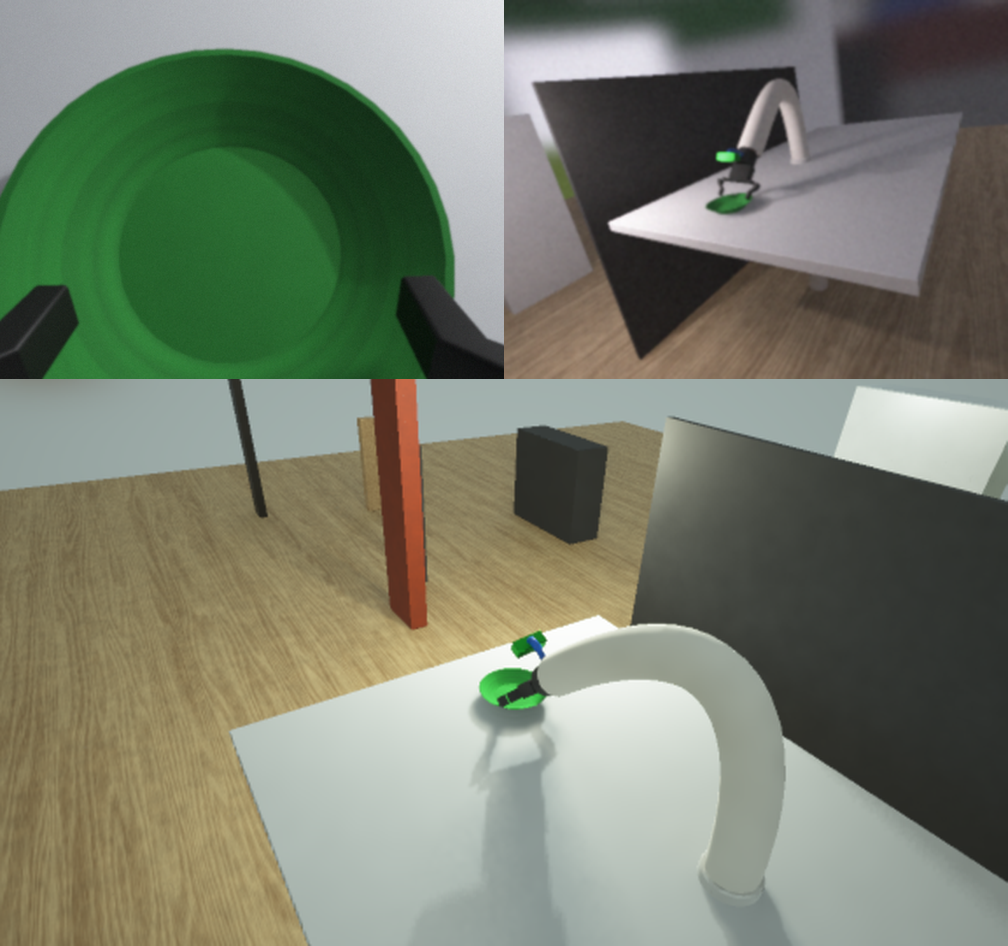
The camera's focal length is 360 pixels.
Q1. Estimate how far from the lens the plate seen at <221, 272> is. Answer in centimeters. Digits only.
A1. 12.7

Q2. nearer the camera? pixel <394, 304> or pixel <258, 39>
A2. pixel <394, 304>

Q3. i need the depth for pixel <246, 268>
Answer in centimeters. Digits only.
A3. 12.9

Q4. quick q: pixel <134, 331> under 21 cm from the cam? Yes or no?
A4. yes

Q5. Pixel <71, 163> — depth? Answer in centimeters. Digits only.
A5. 12.6

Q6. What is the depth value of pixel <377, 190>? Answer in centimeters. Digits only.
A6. 13.2

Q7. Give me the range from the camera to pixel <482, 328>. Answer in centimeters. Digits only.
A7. 12.8

